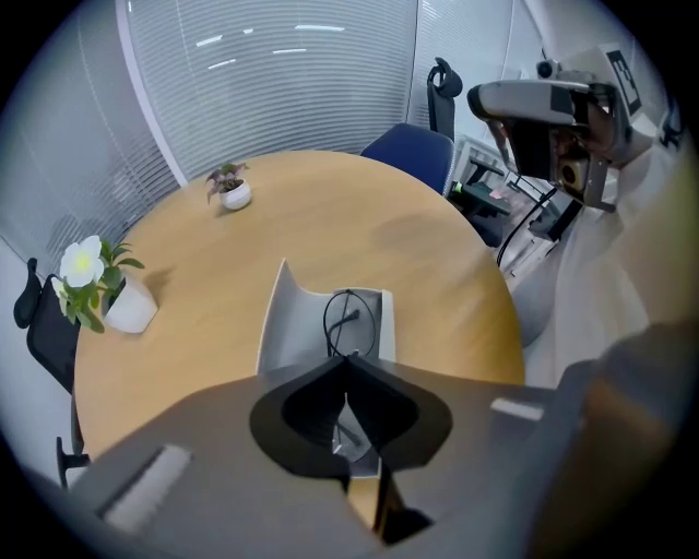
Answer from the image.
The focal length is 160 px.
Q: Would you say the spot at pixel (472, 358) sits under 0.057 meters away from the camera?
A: no
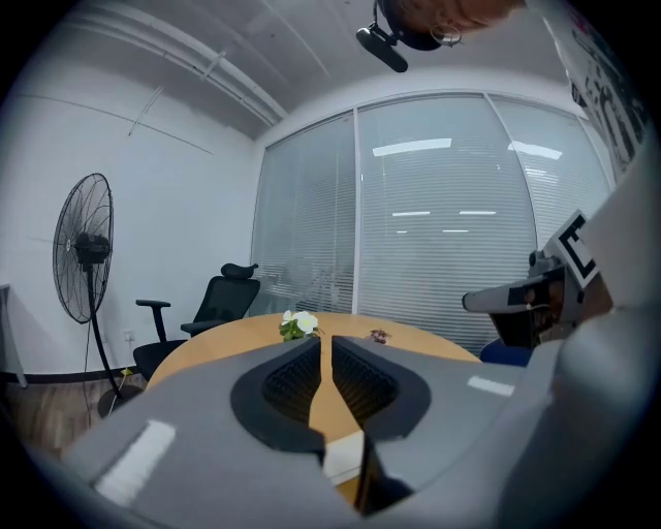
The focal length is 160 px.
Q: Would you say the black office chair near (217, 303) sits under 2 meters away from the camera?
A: yes
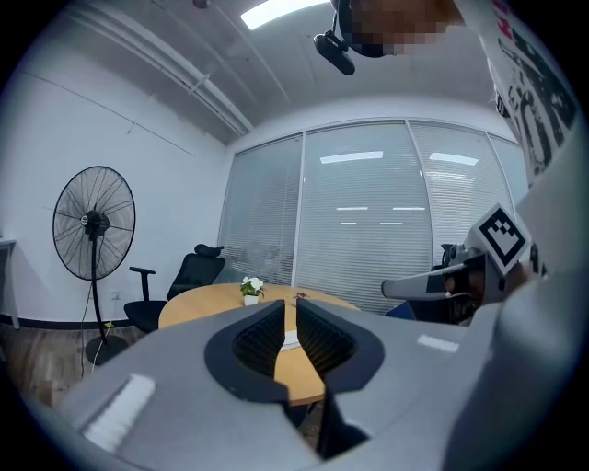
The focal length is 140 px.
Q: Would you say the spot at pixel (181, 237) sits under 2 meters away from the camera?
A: yes
